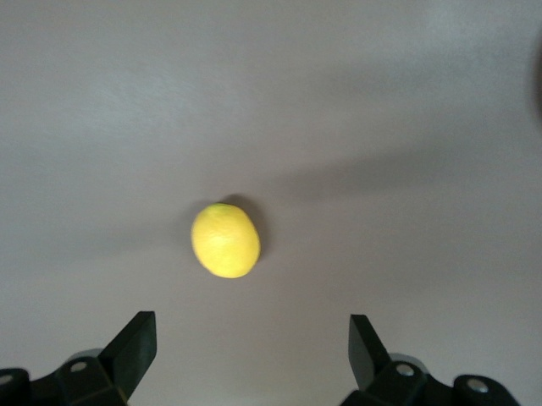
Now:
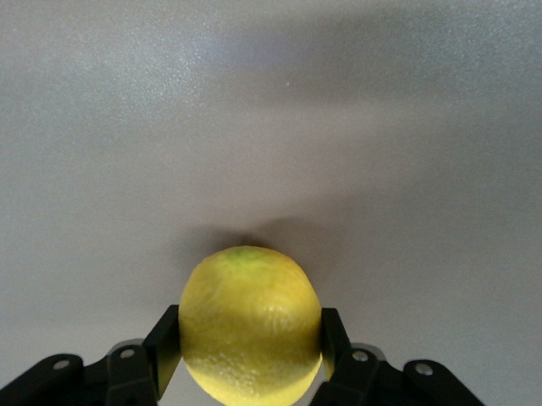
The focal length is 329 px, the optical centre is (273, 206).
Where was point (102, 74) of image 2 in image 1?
[168, 135]
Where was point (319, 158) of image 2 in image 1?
[259, 162]
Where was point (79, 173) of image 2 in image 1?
[156, 177]
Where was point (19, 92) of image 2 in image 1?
[134, 145]
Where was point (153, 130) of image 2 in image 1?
[189, 156]
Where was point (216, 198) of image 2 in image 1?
[216, 183]
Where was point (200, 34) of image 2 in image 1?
[207, 117]
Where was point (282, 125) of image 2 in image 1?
[242, 150]
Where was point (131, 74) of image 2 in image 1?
[180, 134]
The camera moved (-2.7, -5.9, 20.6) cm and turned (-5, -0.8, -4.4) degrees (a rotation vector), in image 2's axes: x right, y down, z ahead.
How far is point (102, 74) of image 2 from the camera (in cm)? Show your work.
Same point in image 1: (168, 135)
Lens distortion: small
Without the rotation = (168, 135) rotated by (5, 0.8, 4.4) degrees = (178, 97)
Parallax in x = 178 - 102 = 76 px
Pixels from centre = 178 - 273 = -95 px
Depth = (focal length * move right - pixels from centre * move ahead) / parallax = (329 * (-2.7) - (-95) * 20.6) / 76 = (-888.3 - (-1957)) / 76 = 1068.7 / 76 = 14.1 cm
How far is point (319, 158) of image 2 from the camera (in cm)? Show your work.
Same point in image 1: (259, 162)
Lens distortion: small
Without the rotation = (259, 162) rotated by (5, 0.8, 4.4) degrees = (268, 132)
Parallax in x = 268 - 319 = -51 px
Pixels from centre = 268 - 273 = -5 px
Depth = (focal length * move right - pixels from centre * move ahead) / parallax = (329 * (-2.7) - (-5) * 20.6) / (-51) = (-888.3 - (-103)) / (-51) = -785.3 / (-51) = 15.4 cm
